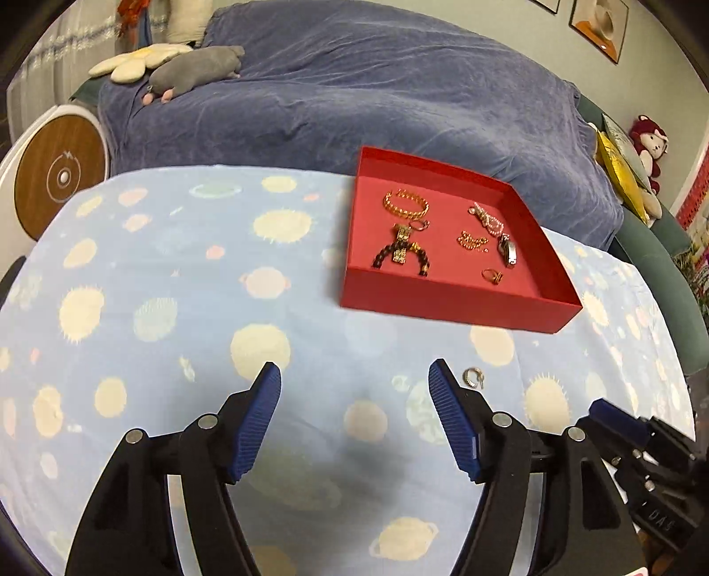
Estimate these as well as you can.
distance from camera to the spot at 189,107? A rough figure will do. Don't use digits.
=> six hundred fourteen millimetres
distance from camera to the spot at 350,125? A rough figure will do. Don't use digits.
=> six hundred eighty millimetres
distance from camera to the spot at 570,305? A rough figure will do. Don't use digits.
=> two hundred five millimetres
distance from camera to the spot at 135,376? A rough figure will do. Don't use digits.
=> one hundred fifty-three millimetres
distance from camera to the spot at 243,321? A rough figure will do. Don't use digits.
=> two hundred two millimetres
